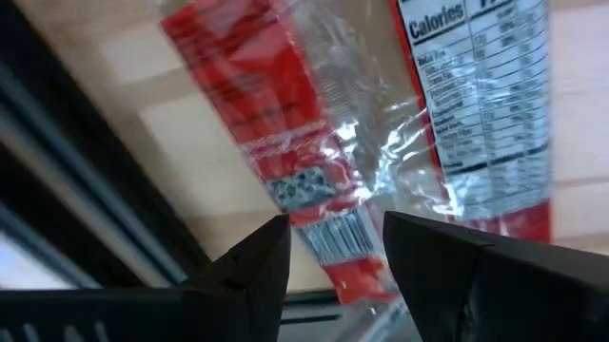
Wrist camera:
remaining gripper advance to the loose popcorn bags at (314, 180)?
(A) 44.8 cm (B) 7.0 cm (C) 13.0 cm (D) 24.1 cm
(B)
